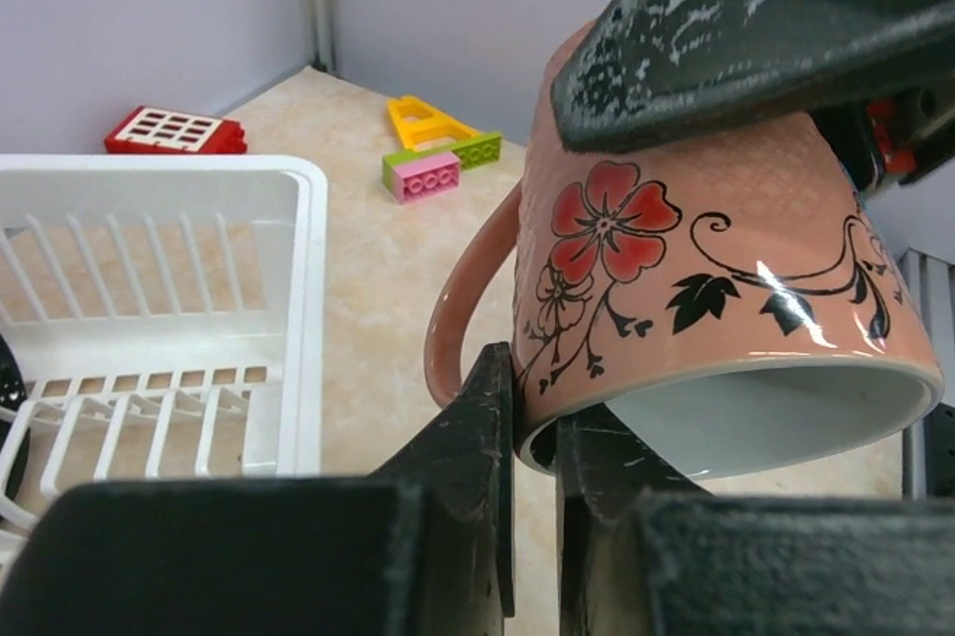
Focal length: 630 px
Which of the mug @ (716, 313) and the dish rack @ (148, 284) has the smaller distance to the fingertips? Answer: mug
